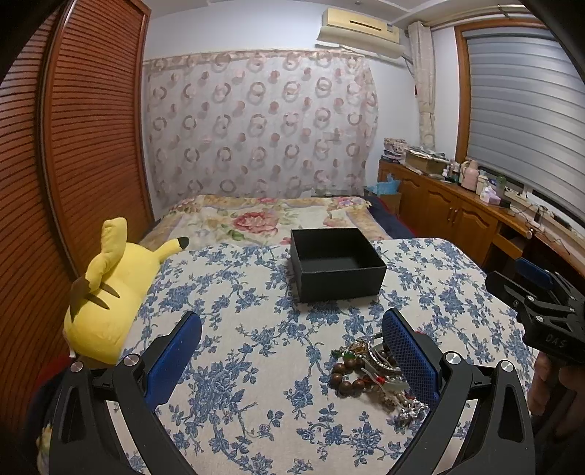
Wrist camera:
**How far off is point (363, 412) from whoever took this picture (centimeters)?**
18cm

**In this picture, how far from the camera is point (276, 184) (centimeters)?**
219cm

**What's the z-distance of point (232, 103) from the camera (centimeters)?**
171cm

**Tell me the distance from the camera to point (443, 183). In centimeters, please.**
140cm

**which is nearer, point (372, 276) or point (117, 190)**
point (372, 276)

**I need the actual distance from point (229, 154) to point (117, 190), not the on-screen one. In centimeters, please.**
132cm

